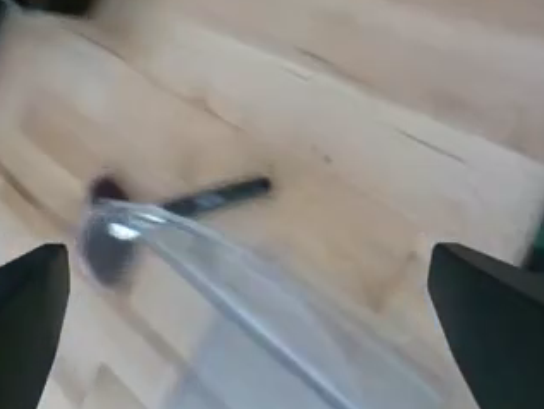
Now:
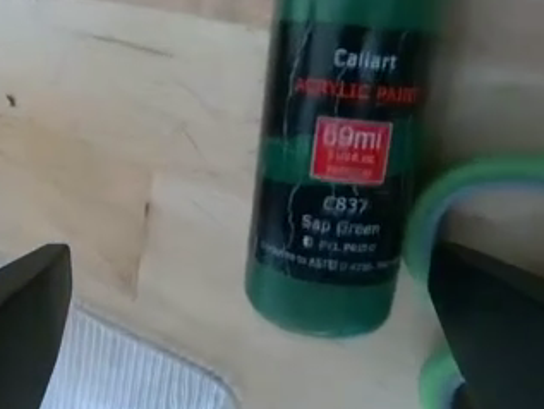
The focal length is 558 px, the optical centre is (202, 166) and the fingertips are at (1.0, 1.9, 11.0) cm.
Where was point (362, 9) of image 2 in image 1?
out of view
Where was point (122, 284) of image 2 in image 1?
[371, 302]
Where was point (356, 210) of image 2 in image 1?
out of view
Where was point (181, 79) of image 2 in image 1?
[465, 177]
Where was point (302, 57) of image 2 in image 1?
out of view
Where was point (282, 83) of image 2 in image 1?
out of view
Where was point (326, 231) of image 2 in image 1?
out of view
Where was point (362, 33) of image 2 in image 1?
out of view
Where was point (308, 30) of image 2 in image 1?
out of view
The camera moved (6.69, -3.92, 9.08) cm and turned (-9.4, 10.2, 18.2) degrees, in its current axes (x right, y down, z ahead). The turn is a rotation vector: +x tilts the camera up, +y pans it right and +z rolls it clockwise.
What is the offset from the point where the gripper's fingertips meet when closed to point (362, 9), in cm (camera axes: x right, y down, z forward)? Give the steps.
In image 1: out of view, so can't triangulate
Depth: about 10.2 cm
Right of the camera = (x - centre x) * depth / focal length = (362 - 202) * 10.2 / 558 = 2.9 cm
Down from the camera = (y - centre y) * depth / focal length = (9 - 166) * 10.2 / 558 = -2.9 cm
Offset = (right, down, depth) - fingertips = (2.9, -2.9, 10.2) - (1.0, 1.9, 11.0) = (1.9, -4.8, -0.8) cm
Between the fingers? no
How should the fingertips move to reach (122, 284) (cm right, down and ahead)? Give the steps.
In image 1: (371, 302)
Lens distortion: small
Without the rotation = (371, 302) rotated by (9.4, -10.2, -18.2) degrees = (284, 165)
Shift in x = 284 - 122 = 162 px
Pixels from centre = 284 - 202 = 82 px
Depth = (focal length * move right - pixels from centre * move ahead) / shift = (558 * 6.69 - 82 * 9.08) / 162 = (3733.02 - 744.56) / 162 = 2988.46 / 162 = 18.4 cm
Right of the camera = (x - centre x) * depth / focal length = (122 - 202) * 18.4 / 558 = -2.6 cm
Down from the camera = (y - centre y) * depth / focal length = (284 - 166) * 18.4 / 558 = 3.9 cm
Offset = (right, down, depth) - fingertips = (-2.6, 3.9, 18.4) - (1.0, 1.9, 11.0) = (-3.6, 2.0, 7.4) cm
Between the fingers? no
